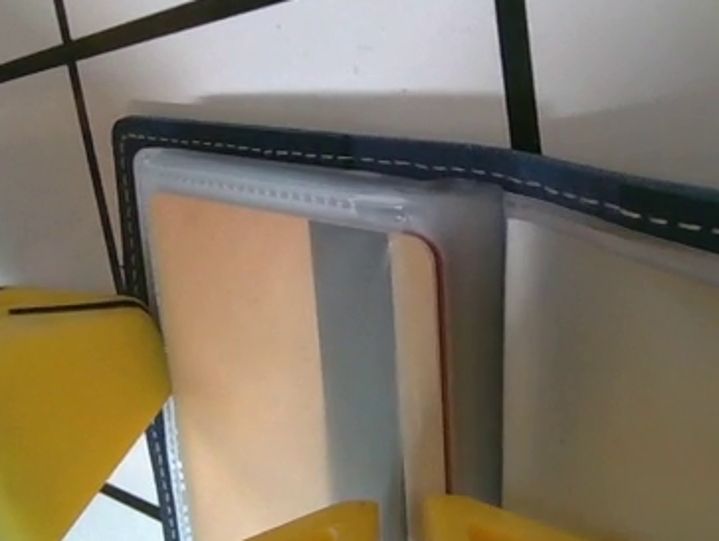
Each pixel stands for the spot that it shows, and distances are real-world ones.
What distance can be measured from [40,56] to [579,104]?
4.73 inches

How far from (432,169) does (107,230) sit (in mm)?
87

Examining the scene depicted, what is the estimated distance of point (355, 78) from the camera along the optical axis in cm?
10.2

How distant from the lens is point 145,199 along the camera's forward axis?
12.3 cm

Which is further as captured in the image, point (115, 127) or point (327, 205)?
point (115, 127)

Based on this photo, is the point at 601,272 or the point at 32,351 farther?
the point at 32,351

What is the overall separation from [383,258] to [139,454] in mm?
109

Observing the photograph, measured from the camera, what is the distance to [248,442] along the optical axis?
0.119m

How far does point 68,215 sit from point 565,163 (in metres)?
0.120

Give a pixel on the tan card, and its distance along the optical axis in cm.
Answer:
(228, 361), 11.7 cm

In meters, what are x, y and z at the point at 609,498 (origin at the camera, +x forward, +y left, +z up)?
(0.092, -0.029, -0.027)

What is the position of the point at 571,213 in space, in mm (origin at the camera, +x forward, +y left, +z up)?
(85, -23, 6)

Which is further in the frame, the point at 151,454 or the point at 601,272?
the point at 151,454

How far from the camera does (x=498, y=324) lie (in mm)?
94

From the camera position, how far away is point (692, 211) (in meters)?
0.076

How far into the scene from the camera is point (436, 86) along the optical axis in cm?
9.4

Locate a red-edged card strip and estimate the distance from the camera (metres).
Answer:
(422, 361), 0.087 metres

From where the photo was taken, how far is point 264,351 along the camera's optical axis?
0.110m

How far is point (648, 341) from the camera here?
83 millimetres
